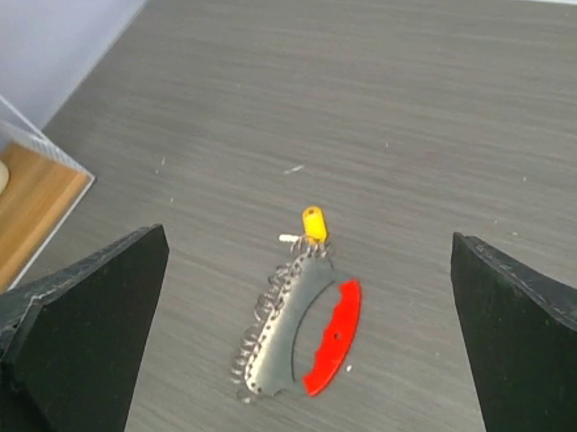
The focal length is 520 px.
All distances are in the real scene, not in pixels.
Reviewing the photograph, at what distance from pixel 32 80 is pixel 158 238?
0.801 meters

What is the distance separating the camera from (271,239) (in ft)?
1.886

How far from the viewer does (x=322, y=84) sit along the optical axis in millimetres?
662

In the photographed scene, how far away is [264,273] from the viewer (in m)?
0.556

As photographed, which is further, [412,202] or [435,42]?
[435,42]

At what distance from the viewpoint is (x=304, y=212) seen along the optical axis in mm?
577

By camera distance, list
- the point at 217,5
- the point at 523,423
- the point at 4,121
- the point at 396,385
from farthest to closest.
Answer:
the point at 217,5 → the point at 4,121 → the point at 396,385 → the point at 523,423

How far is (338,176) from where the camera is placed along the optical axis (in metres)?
0.587

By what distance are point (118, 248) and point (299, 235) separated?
1.458 ft

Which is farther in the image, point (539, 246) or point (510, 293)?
point (539, 246)

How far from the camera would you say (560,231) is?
18.94 inches

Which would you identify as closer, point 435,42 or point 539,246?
point 539,246

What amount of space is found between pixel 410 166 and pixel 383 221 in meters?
0.074

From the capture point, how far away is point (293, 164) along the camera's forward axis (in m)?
0.615

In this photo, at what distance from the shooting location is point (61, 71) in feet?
2.821

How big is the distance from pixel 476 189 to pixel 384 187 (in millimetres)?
97

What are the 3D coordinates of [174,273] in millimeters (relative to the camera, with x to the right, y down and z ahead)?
(-128, 64, 592)

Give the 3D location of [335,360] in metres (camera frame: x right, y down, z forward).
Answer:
(0.045, 0.134, 0.487)

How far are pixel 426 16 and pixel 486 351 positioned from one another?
2.091 feet

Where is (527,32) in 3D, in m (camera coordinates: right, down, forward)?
(0.294, -0.226, 0.603)

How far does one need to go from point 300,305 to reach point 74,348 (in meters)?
0.435

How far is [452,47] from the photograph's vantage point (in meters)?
0.627

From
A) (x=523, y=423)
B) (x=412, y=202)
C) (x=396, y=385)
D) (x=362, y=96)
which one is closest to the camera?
(x=523, y=423)
